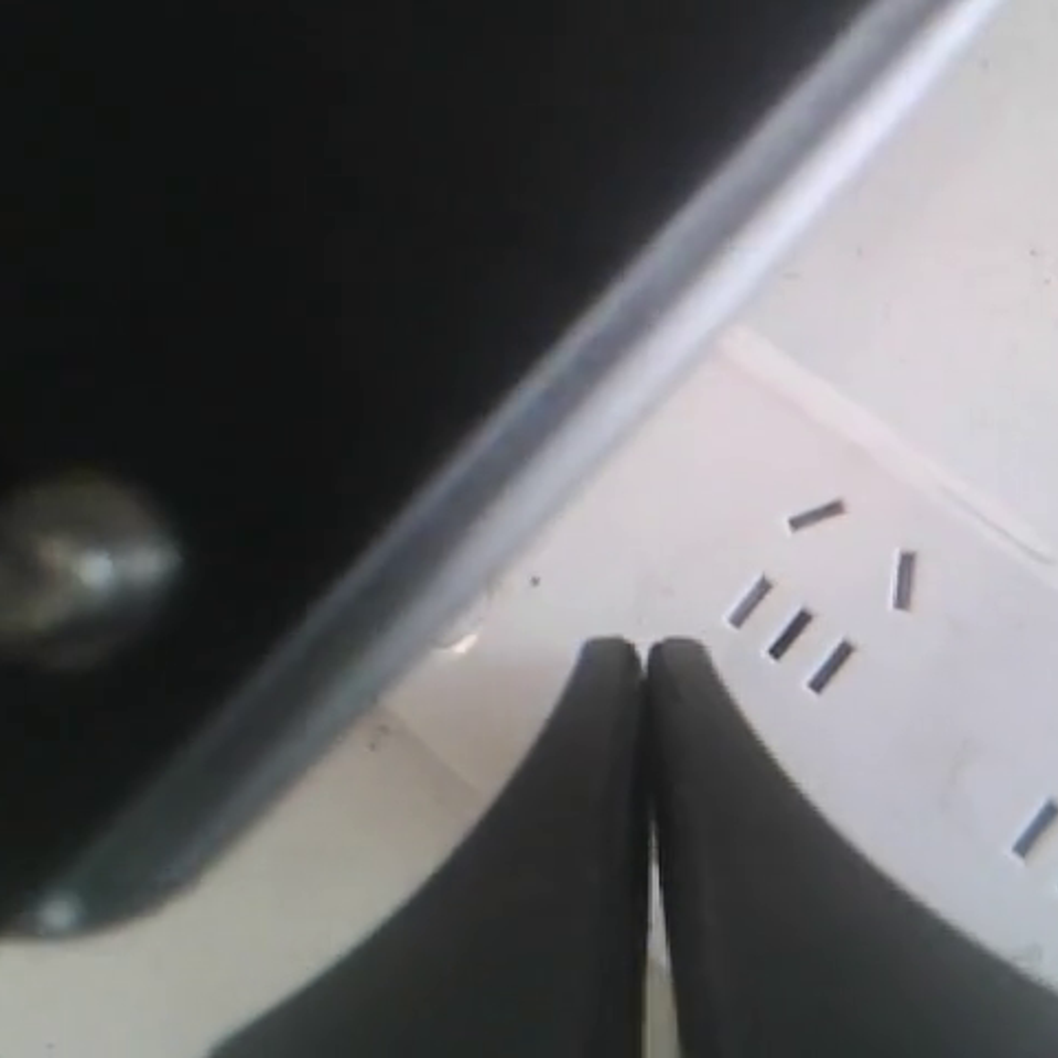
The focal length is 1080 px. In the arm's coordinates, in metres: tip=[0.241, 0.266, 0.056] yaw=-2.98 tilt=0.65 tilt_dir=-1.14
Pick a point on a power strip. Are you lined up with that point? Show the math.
Power strip: at (955, 706)
Going straight down, the gripper lands at: (668, 767)
Error right in the picture ≈ 0.042 m
Error up in the picture ≈ 0.008 m
Picture right, in the arm's axes = (cos(yaw), sin(yaw)) = (cos(-2.98), sin(-2.98)) = (-0.987, -0.161)
Picture up, in the arm's axes = (-sin(yaw), cos(yaw)) = (0.161, -0.987)
Move = error right * picture right + error up * picture up = 0.042 * (-0.987, -0.161) + 0.008 * (0.161, -0.987) = (-0.040, -0.015) m
New position = tip + move = (0.241, 0.266) + (-0.040, -0.015) = (0.201, 0.251) m
Length of the move = sqrt((-0.040)^2 + (-0.015)^2) = 0.043 m
Lined up (within 0.02 m)? 0.043 >= 0.02, so no
